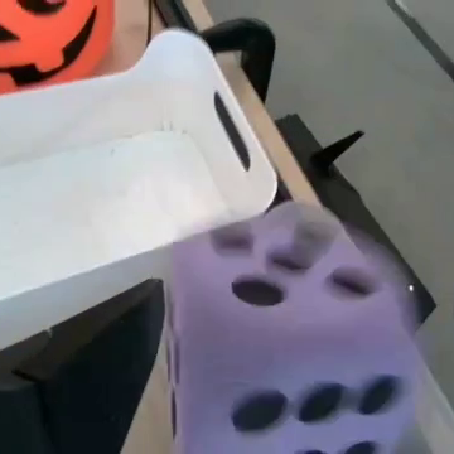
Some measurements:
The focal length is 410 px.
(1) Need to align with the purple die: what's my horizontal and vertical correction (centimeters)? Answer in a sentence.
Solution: Getting the TCP in line with the purple die takes 1.9 cm to the left and 5.7 cm down.
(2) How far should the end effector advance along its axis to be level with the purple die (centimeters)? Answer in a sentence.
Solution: Moving straight along its axis, the tool tip reaches the level of the purple die after 2.4 cm.
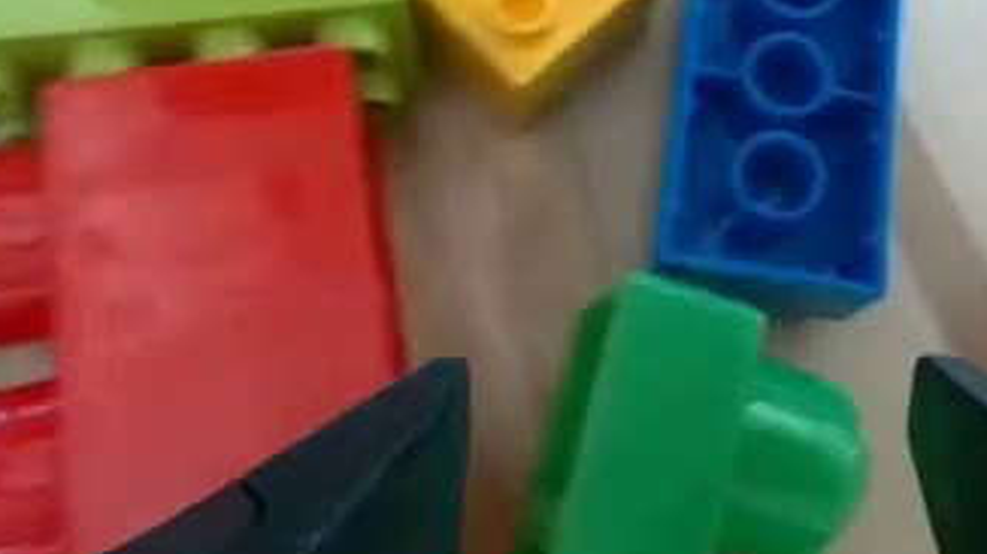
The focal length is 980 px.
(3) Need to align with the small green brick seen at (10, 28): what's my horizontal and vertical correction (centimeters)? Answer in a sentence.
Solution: Getting the TCP in line with the small green brick seen at (10, 28) takes 8.6 cm to the left and 3.8 cm up.
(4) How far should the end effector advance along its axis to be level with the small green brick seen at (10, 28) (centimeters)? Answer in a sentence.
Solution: Moving straight along its axis, the tool tip reaches the level of the small green brick seen at (10, 28) after 2.6 cm.
